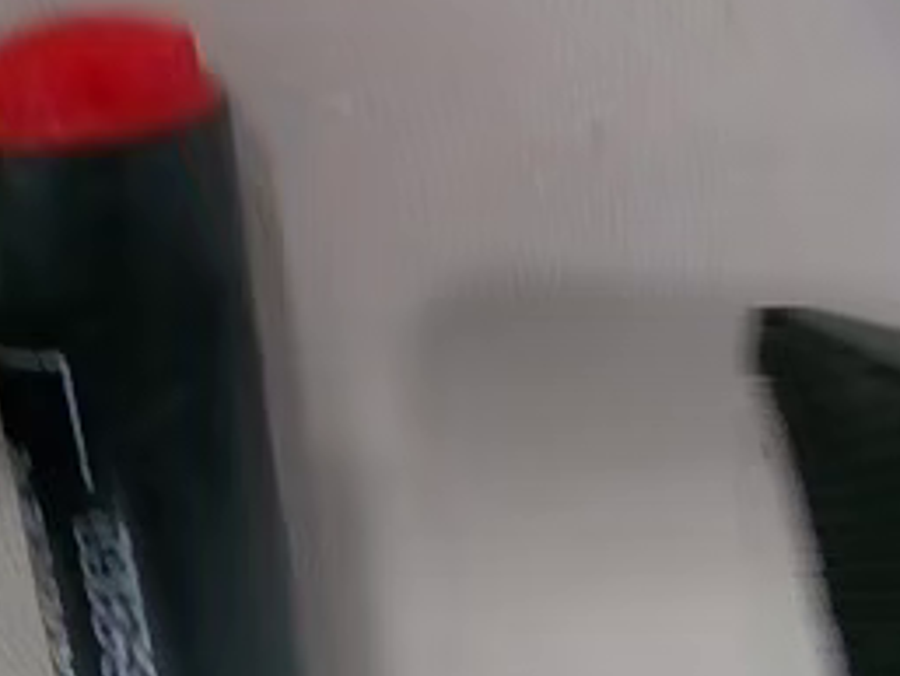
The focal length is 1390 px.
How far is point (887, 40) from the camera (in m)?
0.111
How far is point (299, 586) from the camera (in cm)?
11.5
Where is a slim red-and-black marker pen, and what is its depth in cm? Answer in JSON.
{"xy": [92, 155], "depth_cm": 8.5}
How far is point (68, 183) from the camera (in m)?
0.086
